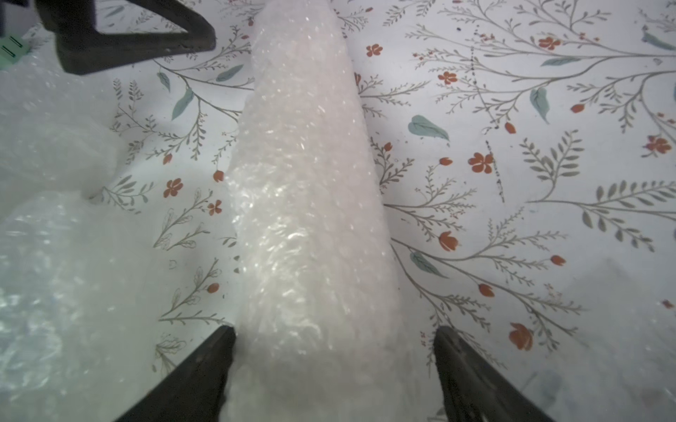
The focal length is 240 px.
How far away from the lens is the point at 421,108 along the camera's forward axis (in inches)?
7.54

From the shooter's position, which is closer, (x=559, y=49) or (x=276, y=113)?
(x=276, y=113)

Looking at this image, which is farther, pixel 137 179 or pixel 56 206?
pixel 137 179

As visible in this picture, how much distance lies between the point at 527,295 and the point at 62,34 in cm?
27.5

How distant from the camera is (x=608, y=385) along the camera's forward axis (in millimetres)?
112

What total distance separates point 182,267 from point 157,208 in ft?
0.186

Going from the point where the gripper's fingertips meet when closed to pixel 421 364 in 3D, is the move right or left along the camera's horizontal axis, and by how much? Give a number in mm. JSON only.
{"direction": "right", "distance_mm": 45}

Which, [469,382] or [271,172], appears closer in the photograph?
[469,382]

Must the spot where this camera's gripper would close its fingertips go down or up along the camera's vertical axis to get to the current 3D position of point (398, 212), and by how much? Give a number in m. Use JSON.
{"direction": "up", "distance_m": 0.047}

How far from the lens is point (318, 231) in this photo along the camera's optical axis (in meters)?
0.100

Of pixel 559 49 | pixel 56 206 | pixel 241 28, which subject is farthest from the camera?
pixel 241 28

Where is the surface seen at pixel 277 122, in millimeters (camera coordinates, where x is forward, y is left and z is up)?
(123, 30, 41)

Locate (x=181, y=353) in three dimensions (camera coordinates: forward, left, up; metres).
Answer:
(0.142, 0.093, -0.082)

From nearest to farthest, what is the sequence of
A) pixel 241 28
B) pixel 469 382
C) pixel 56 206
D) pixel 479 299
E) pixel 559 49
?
pixel 469 382 → pixel 56 206 → pixel 479 299 → pixel 559 49 → pixel 241 28

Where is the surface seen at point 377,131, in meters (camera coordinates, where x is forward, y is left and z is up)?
(0.188, -0.034, 0.056)

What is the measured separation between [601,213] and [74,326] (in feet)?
0.882

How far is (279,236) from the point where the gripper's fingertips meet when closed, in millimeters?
46

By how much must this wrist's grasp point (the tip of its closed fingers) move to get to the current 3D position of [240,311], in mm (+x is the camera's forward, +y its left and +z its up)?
(2, 40, 11)

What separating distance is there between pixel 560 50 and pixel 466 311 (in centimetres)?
22.0

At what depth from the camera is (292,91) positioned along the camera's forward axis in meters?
0.133

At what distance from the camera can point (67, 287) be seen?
91 mm

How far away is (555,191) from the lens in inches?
5.93

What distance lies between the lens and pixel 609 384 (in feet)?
0.366

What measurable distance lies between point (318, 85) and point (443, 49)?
151mm

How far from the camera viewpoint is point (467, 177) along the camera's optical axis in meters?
0.163

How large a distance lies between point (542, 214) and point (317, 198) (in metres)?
0.143

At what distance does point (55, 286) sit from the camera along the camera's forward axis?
0.090 metres
